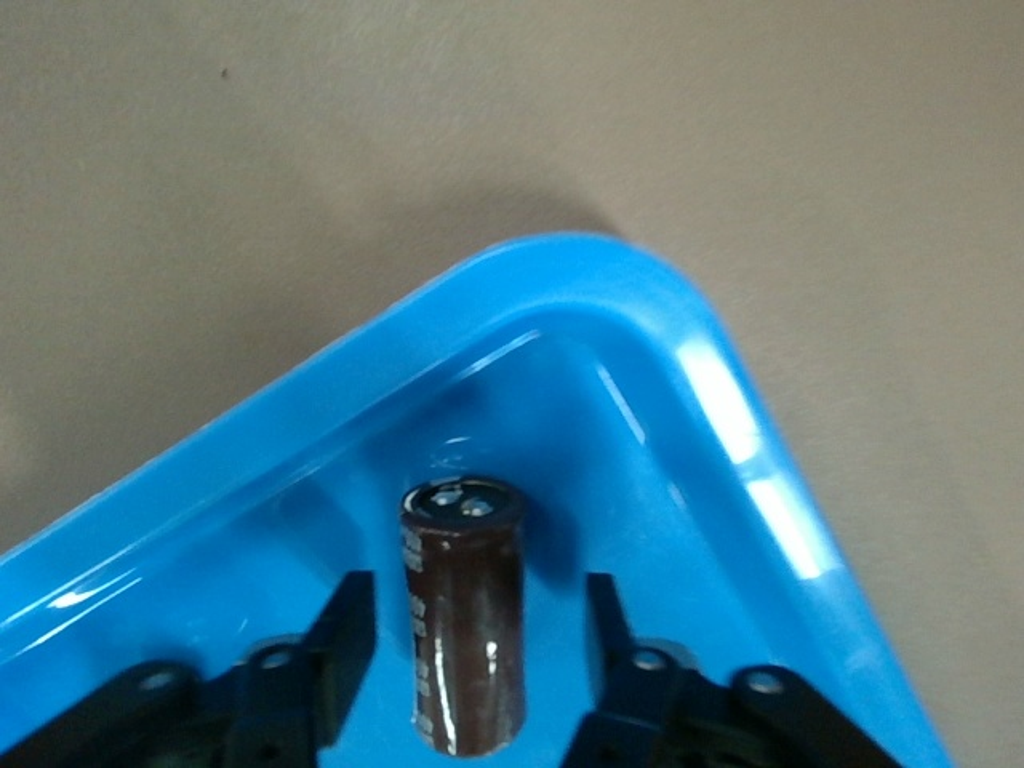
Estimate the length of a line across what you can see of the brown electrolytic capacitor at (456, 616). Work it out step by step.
Physical size ≈ 2.5 cm
Edge pixels: (412, 616), (522, 616)
Size in pixels = 522 - 412 = 110 px
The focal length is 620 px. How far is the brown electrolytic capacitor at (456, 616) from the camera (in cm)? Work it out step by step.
Distance from the camera = focal length * physical size / size in pixels = 620 * 2.5 / 110 = 14.1 cm
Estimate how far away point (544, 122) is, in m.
0.138
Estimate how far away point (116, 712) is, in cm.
9.9
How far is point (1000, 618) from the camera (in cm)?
17.4
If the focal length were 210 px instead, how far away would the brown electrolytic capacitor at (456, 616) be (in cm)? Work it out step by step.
Distance from the camera = focal length * physical size / size in pixels = 210 * 2.5 / 110 = 4.8 cm
